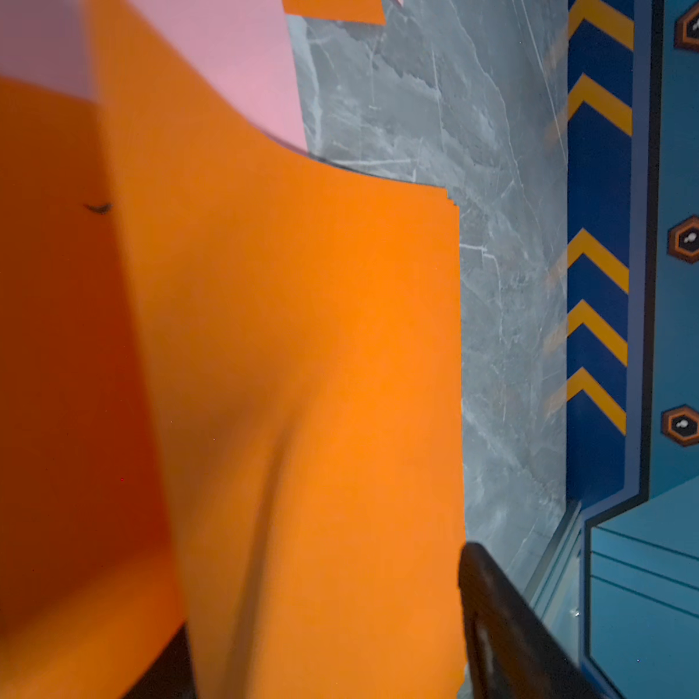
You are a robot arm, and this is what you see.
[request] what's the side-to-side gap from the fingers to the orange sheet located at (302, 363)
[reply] Approximately 2.4 centimeters to the left.
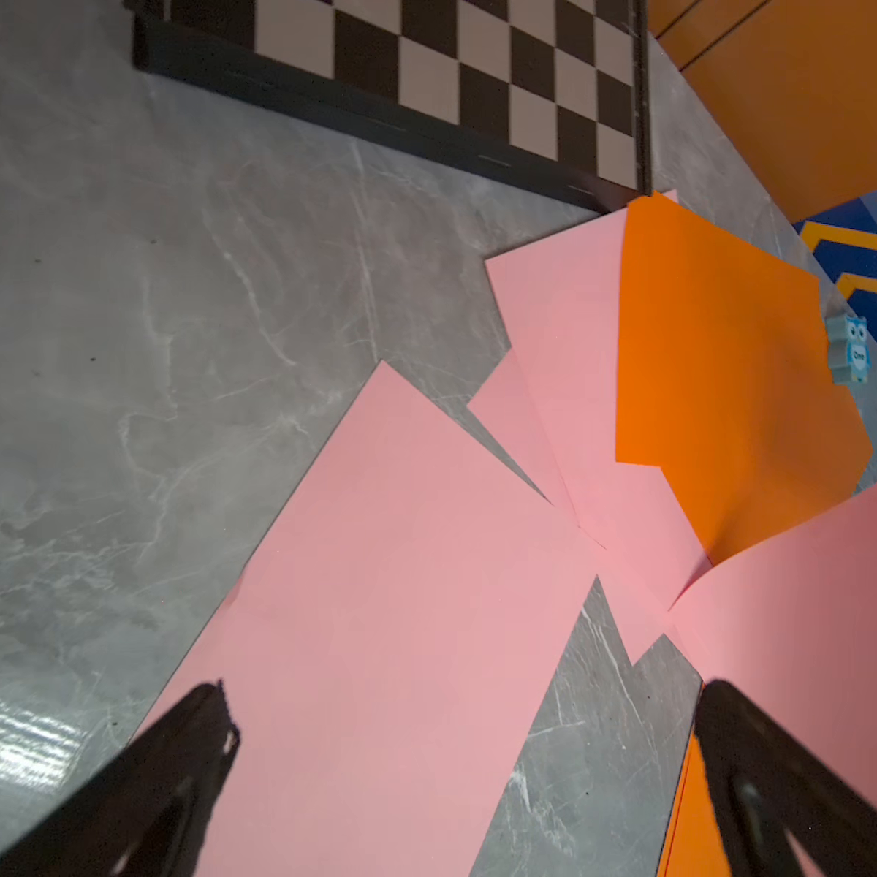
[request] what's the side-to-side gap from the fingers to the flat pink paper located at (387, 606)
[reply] Approximately 4.5 centimeters to the left.
